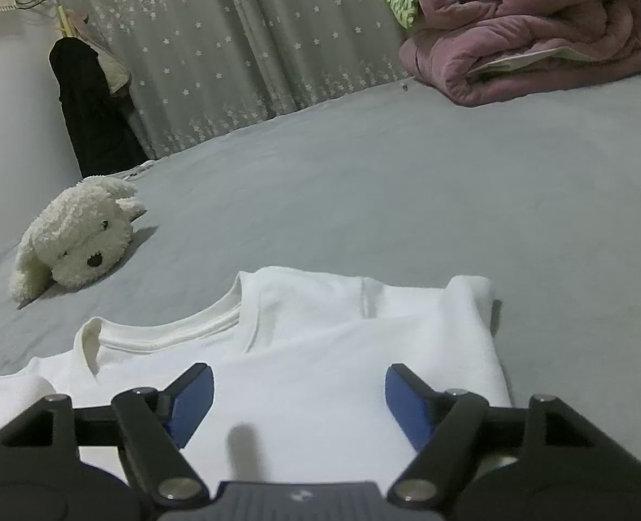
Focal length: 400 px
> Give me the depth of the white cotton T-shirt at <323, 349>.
About 7.0 inches from the camera.
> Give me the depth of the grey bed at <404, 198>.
About 13.2 inches from the camera.
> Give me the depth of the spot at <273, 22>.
About 75.2 inches from the camera.
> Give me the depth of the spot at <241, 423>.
About 6.3 inches from the camera.
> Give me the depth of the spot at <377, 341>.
About 6.8 inches from the camera.
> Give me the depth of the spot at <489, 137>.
About 16.2 inches from the camera.
